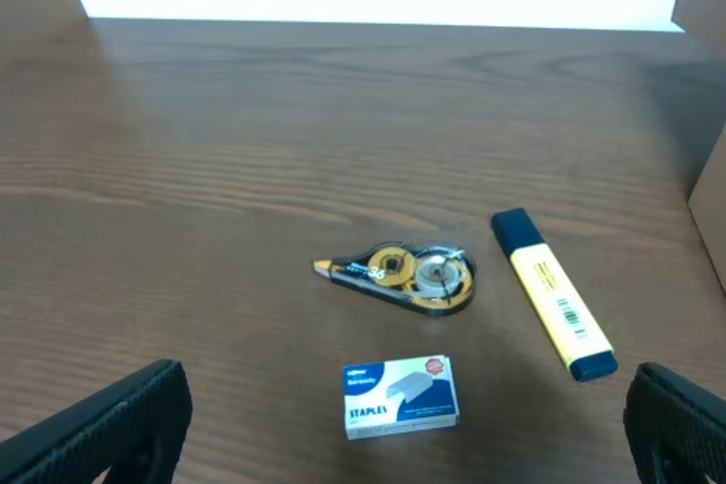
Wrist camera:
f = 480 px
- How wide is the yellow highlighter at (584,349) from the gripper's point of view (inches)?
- 1.0 inches
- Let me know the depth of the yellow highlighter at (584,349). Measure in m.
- 0.239 meters
